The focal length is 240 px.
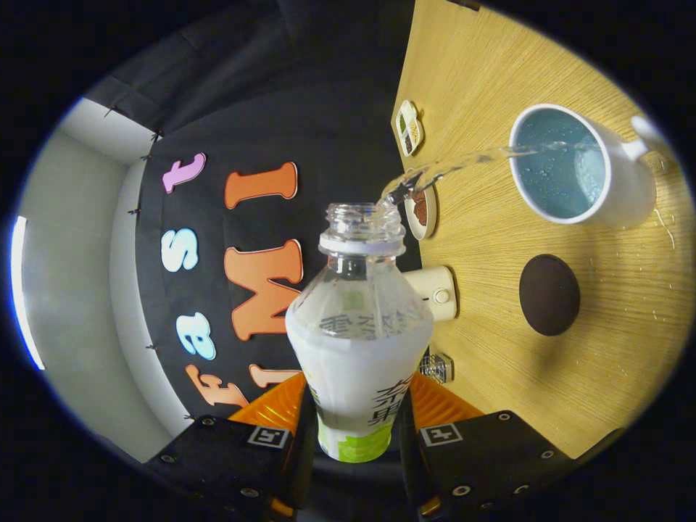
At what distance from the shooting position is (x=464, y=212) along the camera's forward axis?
38.3 centimetres

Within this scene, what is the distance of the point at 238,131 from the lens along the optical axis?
82.2cm

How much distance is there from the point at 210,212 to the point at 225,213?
0.079 meters

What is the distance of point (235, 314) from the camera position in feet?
2.539

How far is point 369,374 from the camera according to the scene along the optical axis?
2.95 inches

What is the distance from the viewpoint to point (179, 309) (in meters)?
0.821

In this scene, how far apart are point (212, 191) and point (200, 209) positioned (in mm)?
97

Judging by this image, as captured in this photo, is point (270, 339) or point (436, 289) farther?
point (270, 339)

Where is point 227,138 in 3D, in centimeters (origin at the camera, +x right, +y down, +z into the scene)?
(-54.2, -63.0, 82.8)

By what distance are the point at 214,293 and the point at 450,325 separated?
805 millimetres

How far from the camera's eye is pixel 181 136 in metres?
0.879

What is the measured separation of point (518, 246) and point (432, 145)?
13.01 inches

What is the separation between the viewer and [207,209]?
816 millimetres

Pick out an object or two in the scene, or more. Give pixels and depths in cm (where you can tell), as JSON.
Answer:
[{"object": "white cup", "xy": [571, 167]}, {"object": "cream-coloured box", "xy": [438, 292], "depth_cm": 42.7}, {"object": "dark round coaster", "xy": [549, 294], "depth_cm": 20.1}, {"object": "clear plastic bottle", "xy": [357, 341]}, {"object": "wooden table", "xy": [611, 348]}]

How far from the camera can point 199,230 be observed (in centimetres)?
81.6

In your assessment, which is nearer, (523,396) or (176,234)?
(523,396)

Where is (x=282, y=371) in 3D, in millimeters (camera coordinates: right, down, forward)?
(-243, 457, 754)

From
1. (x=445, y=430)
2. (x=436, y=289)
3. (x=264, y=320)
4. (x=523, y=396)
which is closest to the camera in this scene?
(x=445, y=430)
